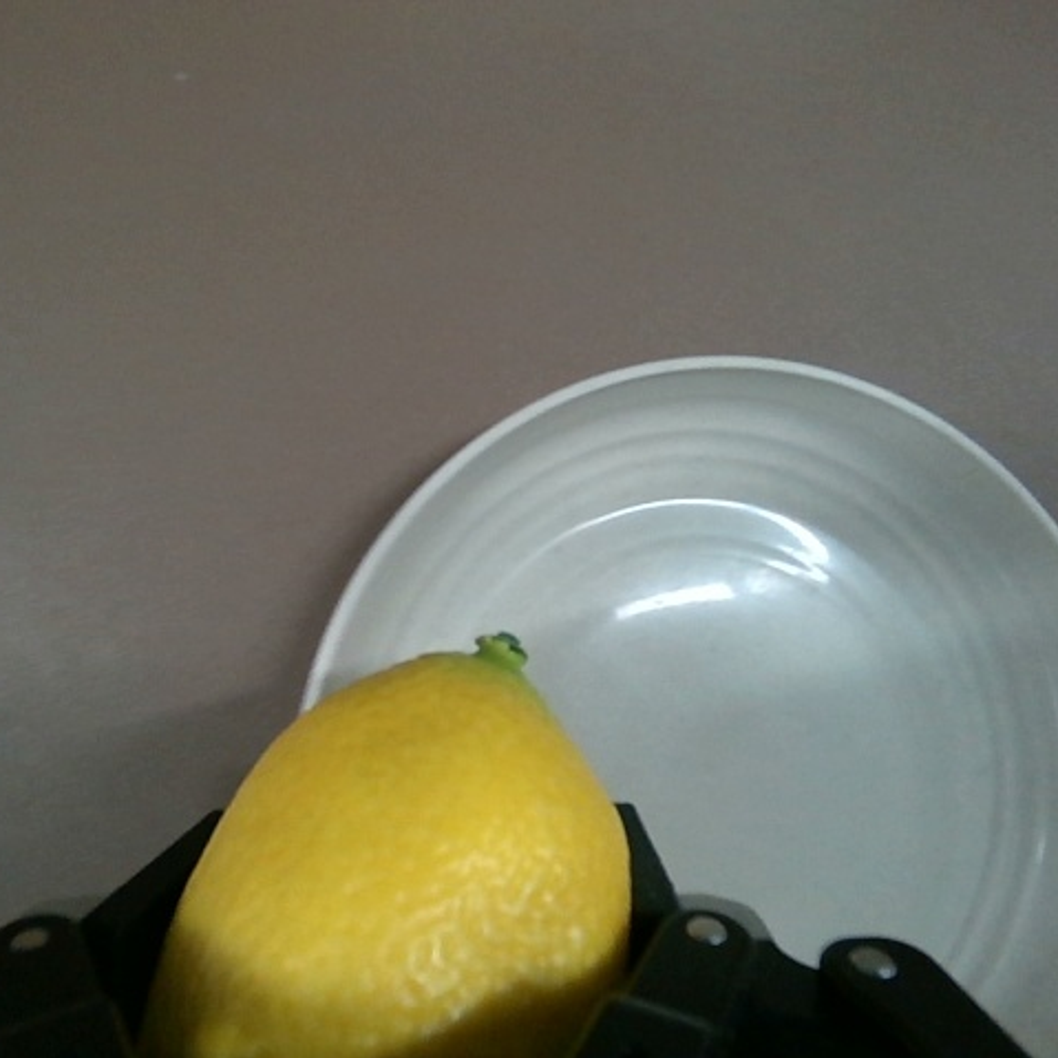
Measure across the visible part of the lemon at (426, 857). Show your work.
Physical size ≈ 6.0 cm
Opposite edges: (202, 857), (628, 857)
Apparent size = 628 - 202 = 426 px
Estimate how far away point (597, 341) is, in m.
0.220
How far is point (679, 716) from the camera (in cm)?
20.8
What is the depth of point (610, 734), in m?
0.206
